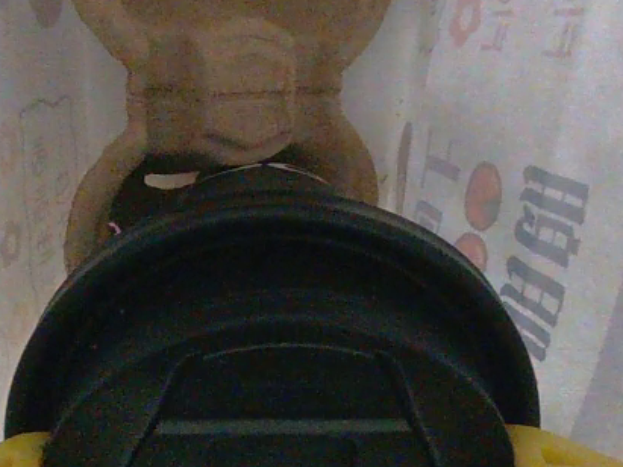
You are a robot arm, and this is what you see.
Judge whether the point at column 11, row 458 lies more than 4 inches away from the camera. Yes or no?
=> No.
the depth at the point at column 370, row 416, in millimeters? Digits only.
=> 73
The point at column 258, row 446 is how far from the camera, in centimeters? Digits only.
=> 7.3
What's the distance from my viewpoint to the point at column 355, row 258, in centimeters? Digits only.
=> 8.4
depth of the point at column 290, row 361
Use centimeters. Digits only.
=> 7.0
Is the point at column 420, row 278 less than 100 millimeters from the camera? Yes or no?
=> Yes.
